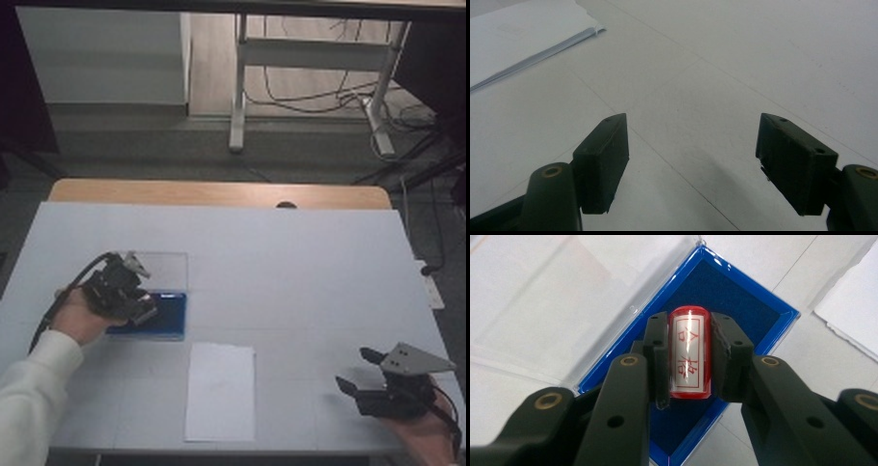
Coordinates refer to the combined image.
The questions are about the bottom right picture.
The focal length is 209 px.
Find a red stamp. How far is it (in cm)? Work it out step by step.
Position in the image: (690, 352)
Edges: (689, 305), (690, 398)
Apparent size = √((690 − 689)² + (398 − 305)²) = 93 px
Physical size ≈ 4.7 cm
Distance = focal length × physical size / apparent size = 209 × 4.7 / 93 = 10.6 cm
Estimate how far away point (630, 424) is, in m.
0.053
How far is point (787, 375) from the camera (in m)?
0.072
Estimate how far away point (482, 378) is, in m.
0.157
